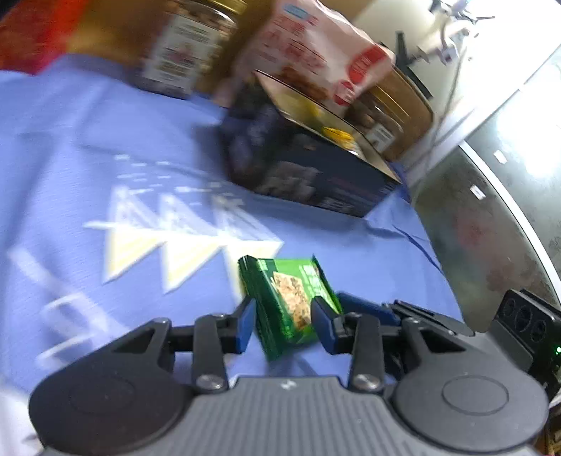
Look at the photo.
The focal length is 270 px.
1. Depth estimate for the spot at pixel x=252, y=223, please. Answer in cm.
22.3
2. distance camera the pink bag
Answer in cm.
32.4
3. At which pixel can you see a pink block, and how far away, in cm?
not in this picture
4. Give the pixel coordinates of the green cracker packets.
x=289, y=303
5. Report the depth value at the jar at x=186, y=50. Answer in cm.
25.1
